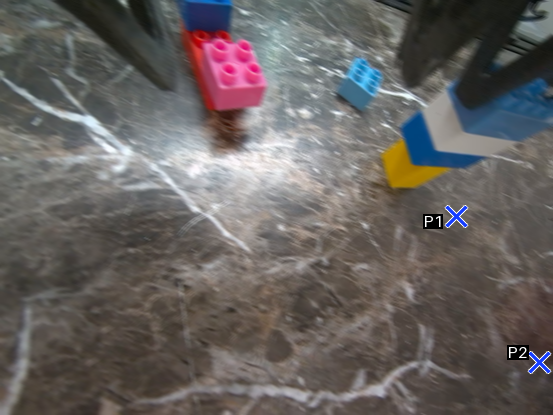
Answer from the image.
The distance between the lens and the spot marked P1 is 22.6 centimeters.
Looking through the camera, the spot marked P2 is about 19.9 centimeters away.
